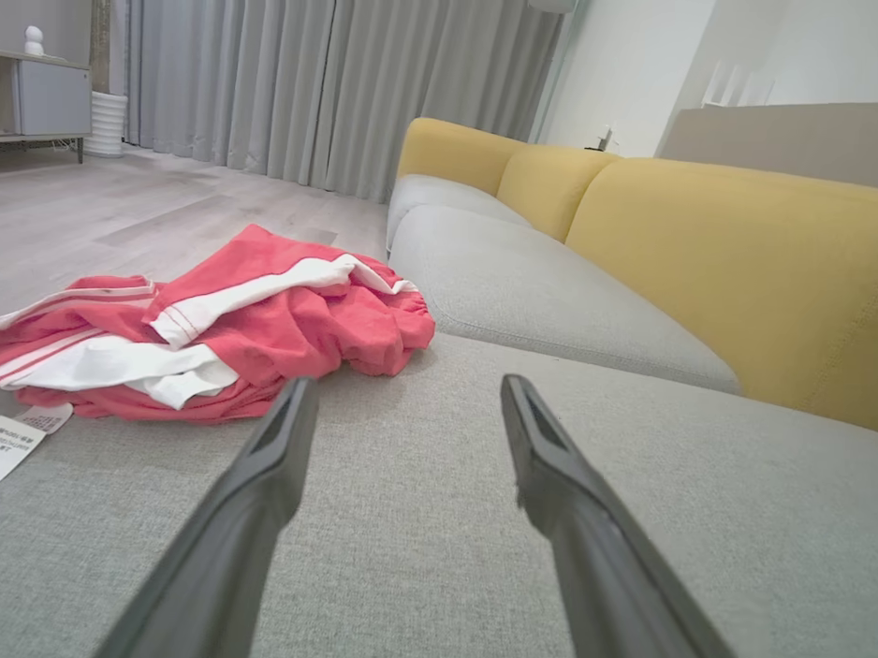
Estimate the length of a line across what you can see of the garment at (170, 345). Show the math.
Actual size ≈ 30.3 cm
Opposite edges: (17, 392), (397, 277)
Size in the image = √((397 - 17)² + (392 - 277)²) = 397 px
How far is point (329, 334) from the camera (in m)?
0.301
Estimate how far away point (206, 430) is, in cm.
26.5
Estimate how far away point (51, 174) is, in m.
2.173
